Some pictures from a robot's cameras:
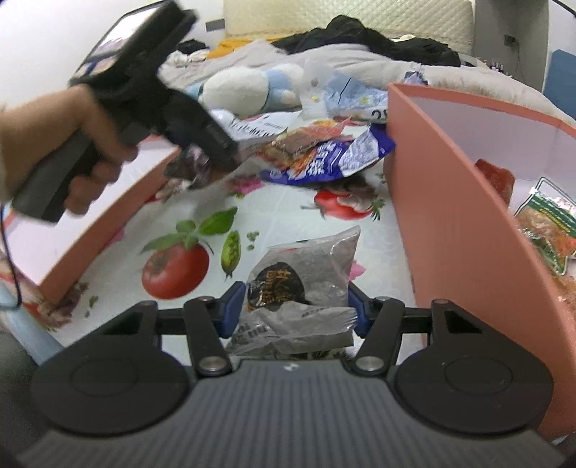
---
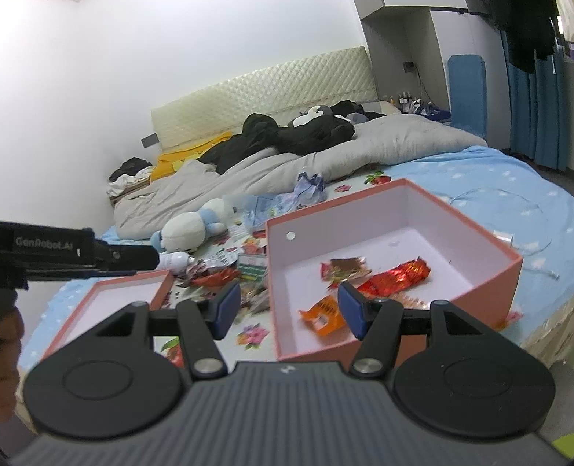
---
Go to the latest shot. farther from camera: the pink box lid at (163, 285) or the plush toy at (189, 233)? The plush toy lies farther out.
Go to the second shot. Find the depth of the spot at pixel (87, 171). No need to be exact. Approximately 1656 mm.
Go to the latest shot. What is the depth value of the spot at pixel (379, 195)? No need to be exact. Close to 544 mm.
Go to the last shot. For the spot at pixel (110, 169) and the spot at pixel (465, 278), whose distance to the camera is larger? The spot at pixel (110, 169) is the farther one.
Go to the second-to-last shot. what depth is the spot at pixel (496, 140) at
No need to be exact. The spot at pixel (496, 140) sits about 283 mm away.
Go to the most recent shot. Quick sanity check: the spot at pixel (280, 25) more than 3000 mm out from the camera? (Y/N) N.
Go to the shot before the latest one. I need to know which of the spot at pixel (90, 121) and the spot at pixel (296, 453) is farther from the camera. It's the spot at pixel (90, 121).
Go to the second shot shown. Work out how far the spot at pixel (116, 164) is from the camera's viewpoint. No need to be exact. 2049 mm or so.
